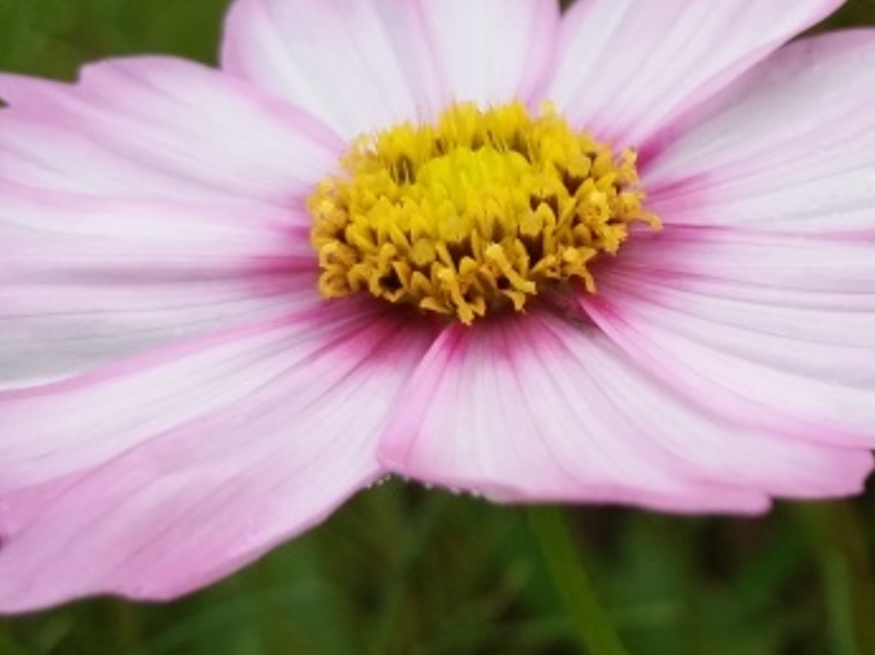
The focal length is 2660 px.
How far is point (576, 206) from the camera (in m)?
0.150
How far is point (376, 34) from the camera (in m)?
0.168
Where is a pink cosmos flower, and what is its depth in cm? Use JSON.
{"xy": [467, 257], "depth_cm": 14.6}
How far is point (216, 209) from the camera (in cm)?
15.4
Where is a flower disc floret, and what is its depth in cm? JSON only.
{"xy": [475, 211], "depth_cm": 14.6}
